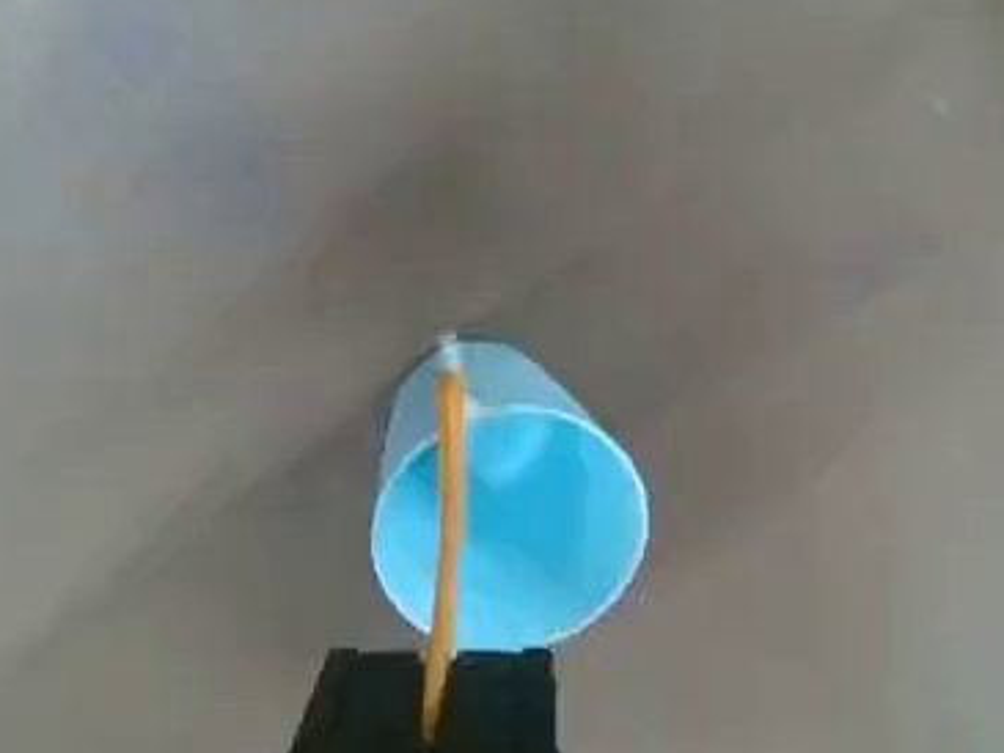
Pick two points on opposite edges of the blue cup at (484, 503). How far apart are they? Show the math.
Actual size ≈ 9.0 cm
Edges: (390, 409), (598, 617)
Size in pixels = √((598 - 390)² + (617 - 409)²) = 294 px
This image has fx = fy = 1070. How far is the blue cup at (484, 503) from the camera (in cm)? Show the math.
Distance from the camera = focal length · actual size / size in pixels = 1070 · 9.0 / 294 = 32.8 cm
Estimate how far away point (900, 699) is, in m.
0.456
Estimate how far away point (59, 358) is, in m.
0.333
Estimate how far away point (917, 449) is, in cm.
40.3
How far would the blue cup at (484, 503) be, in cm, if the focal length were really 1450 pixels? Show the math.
Distance from the camera = focal length · actual size / size in pixels = 1450 · 9.0 / 294 = 44.4 cm
